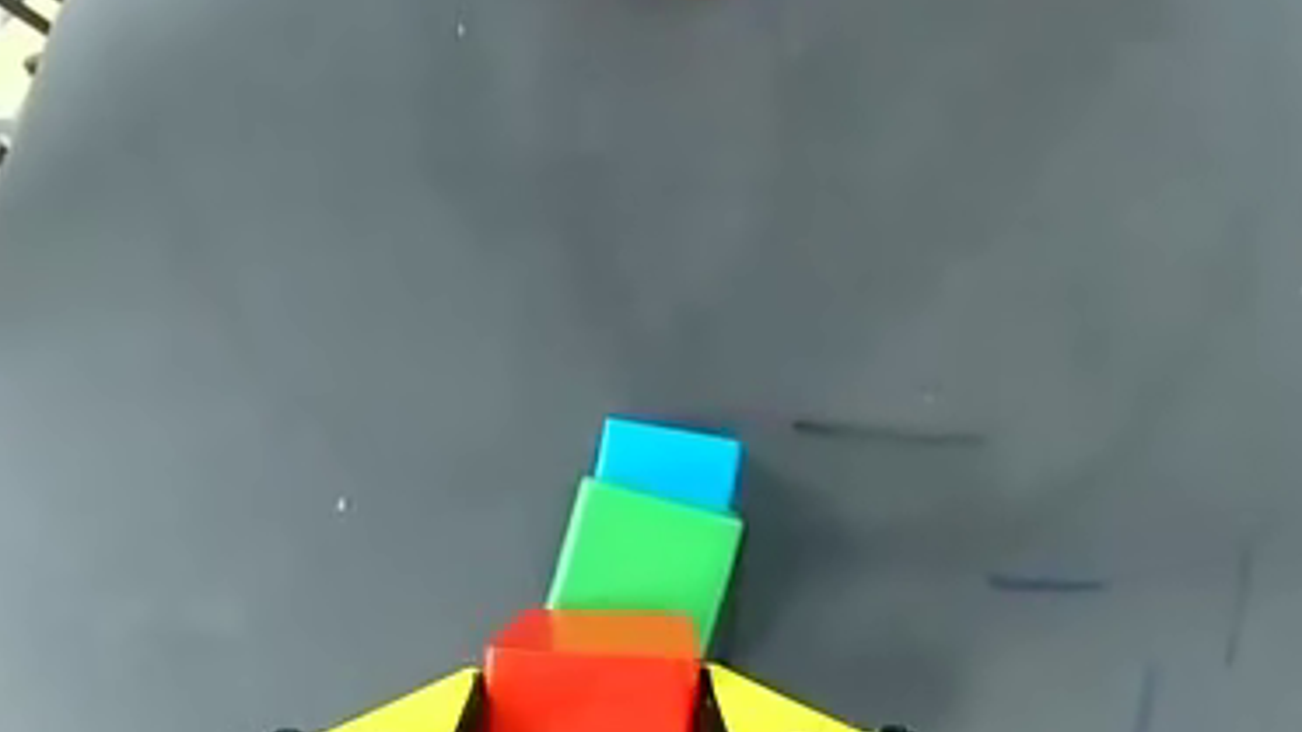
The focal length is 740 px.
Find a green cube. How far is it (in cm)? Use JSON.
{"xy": [638, 555], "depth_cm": 12.9}
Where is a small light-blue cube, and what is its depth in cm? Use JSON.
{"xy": [684, 467], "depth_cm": 15.7}
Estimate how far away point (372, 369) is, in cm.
20.2
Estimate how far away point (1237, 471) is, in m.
0.163
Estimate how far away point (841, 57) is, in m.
0.192
